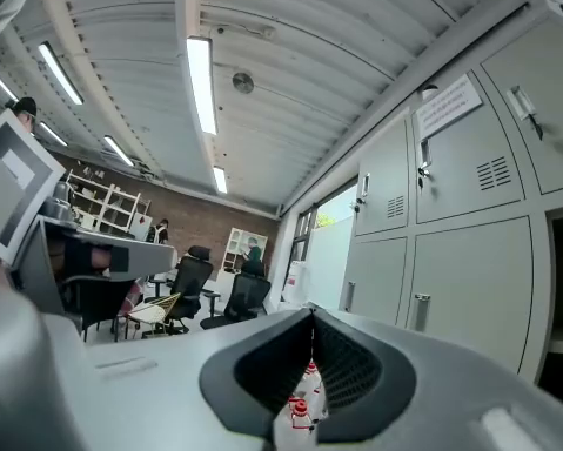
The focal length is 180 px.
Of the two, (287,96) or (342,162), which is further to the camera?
(342,162)

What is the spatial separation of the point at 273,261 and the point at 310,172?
236.1 centimetres

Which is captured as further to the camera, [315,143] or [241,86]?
[315,143]

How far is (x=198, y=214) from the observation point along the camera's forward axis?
4.252 m

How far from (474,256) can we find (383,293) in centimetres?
26.2

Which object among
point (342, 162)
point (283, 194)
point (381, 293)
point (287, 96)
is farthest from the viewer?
point (283, 194)

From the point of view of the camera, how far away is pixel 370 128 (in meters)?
1.467

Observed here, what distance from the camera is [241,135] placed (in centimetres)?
242.7

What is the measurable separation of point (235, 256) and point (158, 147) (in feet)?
9.286

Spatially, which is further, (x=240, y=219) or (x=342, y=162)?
(x=240, y=219)

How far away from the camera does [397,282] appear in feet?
1.265

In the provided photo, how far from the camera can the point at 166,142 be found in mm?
2898

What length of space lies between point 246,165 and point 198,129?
116.2 centimetres

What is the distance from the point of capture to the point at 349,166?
201.8cm

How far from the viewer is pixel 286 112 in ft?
5.981

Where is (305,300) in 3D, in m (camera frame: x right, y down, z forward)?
(0.212, 0.725, 1.634)

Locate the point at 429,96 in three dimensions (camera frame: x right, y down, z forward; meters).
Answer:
(0.458, -0.425, 0.368)

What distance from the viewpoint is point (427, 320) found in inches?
10.68

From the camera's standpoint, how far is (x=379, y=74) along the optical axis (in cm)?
107.1

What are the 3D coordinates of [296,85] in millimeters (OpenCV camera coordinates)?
(99, -1359, 1447)

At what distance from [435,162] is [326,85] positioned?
154.0 centimetres

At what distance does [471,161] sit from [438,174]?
3.60 inches

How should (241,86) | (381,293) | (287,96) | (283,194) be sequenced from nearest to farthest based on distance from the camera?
(381,293), (241,86), (287,96), (283,194)
